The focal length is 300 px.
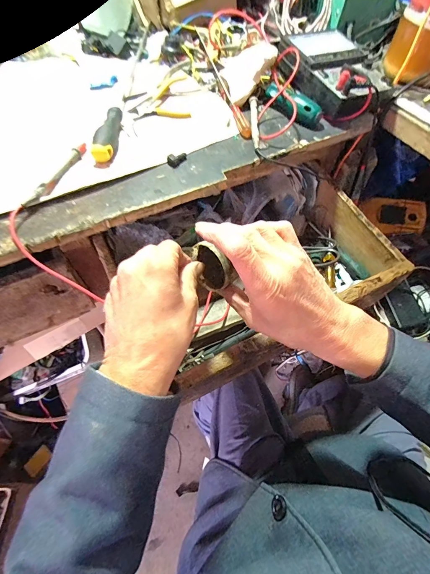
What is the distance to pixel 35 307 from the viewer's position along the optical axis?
17.65 inches

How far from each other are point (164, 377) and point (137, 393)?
0.075 feet

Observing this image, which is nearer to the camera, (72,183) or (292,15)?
(72,183)

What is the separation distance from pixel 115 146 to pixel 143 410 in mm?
343

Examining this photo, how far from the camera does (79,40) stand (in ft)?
1.764

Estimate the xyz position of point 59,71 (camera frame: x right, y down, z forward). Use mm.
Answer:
(-254, -352, 497)

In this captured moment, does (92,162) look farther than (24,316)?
No

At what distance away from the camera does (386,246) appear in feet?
1.492

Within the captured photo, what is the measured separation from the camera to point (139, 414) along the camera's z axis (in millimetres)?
219

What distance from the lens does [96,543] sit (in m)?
0.213

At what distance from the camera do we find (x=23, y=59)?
0.517m

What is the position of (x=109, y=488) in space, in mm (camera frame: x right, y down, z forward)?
(-75, 143, 217)

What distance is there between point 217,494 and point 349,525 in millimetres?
270

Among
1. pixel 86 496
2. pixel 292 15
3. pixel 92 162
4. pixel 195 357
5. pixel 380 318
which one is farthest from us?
pixel 380 318

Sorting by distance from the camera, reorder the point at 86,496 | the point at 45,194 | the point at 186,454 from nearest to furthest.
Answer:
the point at 86,496 < the point at 45,194 < the point at 186,454

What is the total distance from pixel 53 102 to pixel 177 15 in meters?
0.272

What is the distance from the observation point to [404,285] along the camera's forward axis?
0.698 m

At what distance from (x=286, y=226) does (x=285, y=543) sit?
305 mm

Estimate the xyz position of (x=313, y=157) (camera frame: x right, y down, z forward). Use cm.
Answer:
(16.6, -21.9, 51.4)

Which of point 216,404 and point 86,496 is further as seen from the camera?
point 216,404

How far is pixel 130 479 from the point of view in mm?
223

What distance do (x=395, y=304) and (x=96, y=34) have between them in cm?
80.5

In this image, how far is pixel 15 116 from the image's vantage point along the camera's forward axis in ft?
1.471
